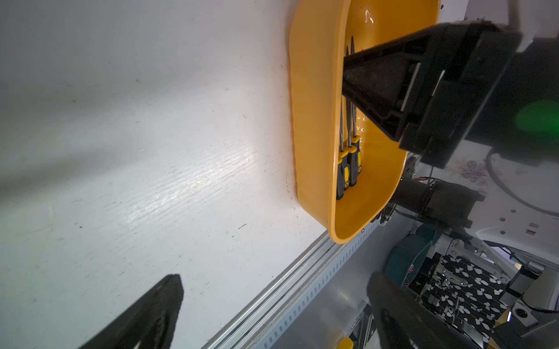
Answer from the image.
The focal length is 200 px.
(1) Find the gripper-frame vertical offset from the pointing axis to the shallow yellow plastic storage box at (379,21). Give it in cm. Roughly is fine. Return JSON. Positive means up.
Solution: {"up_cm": 13}
(2) The shallow yellow plastic storage box - right of the hand or not? Return JSON.
Solution: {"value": true}
(3) How far past the fingertips, in the pointing direction, is the shallow yellow plastic storage box (cm)? Roughly is fine. Return JSON.
Solution: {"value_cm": 22}
